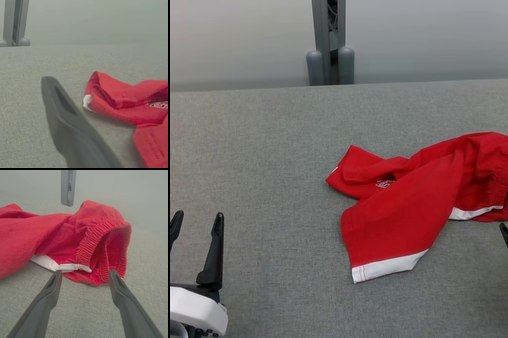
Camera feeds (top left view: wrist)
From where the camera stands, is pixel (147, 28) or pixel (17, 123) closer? pixel (17, 123)
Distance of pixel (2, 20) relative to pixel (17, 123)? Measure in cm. 48.6 centimetres
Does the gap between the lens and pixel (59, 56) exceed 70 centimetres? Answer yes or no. no
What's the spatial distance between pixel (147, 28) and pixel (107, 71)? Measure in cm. 54.5 centimetres
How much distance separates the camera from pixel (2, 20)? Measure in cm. 67.4 centimetres
